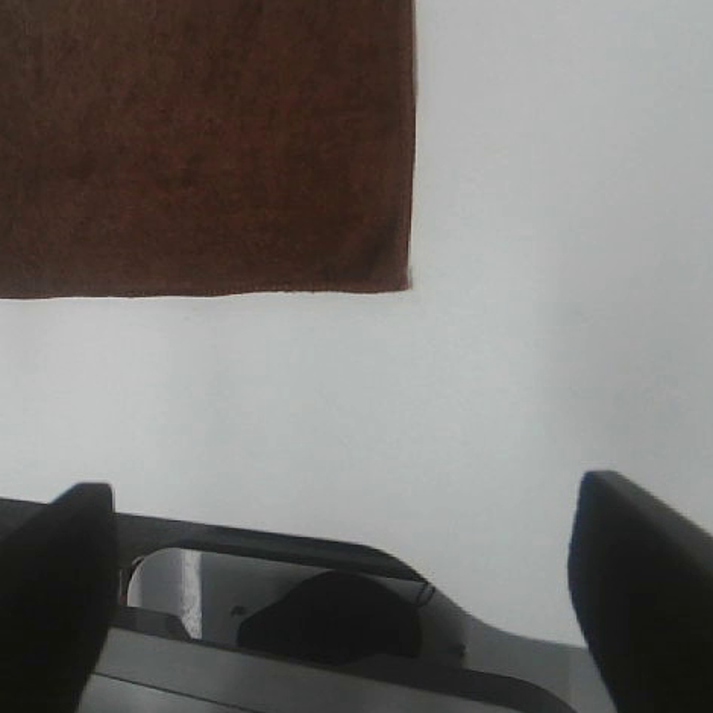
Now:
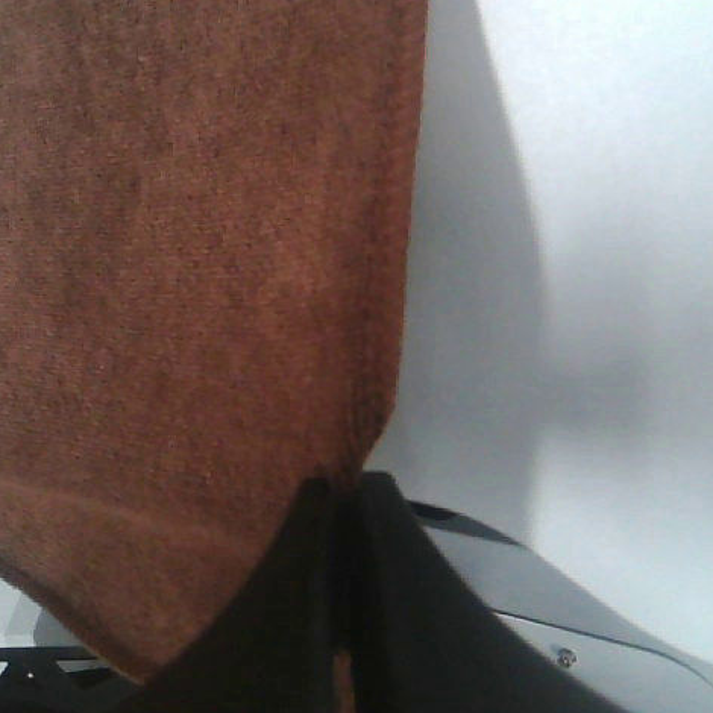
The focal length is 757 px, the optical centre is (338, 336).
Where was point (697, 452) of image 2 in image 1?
[492, 500]
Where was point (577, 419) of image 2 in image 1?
[435, 485]
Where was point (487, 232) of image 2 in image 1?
[396, 385]
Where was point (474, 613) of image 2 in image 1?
on the gripper
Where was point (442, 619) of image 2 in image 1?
on the gripper
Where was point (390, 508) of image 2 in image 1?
on the gripper
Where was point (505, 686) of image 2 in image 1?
on the gripper
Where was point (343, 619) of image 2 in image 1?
on the gripper
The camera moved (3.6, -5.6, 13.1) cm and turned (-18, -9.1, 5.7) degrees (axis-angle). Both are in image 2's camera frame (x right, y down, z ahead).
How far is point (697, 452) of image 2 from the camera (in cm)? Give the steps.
In image 1: (492, 500)
Lens distortion: small
Corrected for the turn = (492, 500) rotated by (18, 9.1, -5.7) degrees = (624, 239)
Parallax in y = 239 − 452 = -213 px
Pixels from centre = 239 − 336 = -97 px
Depth = (focal length × move down − pixels from centre × move ahead) / parallax = (757 × (-5.6) − (-97) × 13.1) / (-213) = (-4239.2 − (-1270.7)) / (-213) = -2968.5 / (-213) = 13.9 cm
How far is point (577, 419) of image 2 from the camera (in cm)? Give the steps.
In image 1: (435, 485)
Lens distortion: small
Corrected for the turn = (435, 485) rotated by (18, 9.1, -5.7) degrees = (563, 229)
Parallax in y = 229 − 419 = -190 px
Pixels from centre = 229 − 336 = -107 px
Depth = (focal length × move down − pixels from centre × move ahead) / parallax = (757 × (-5.6) − (-107) × 13.1) / (-190) = (-4239.2 − (-1401.7)) / (-190) = -2837.5 / (-190) = 14.9 cm
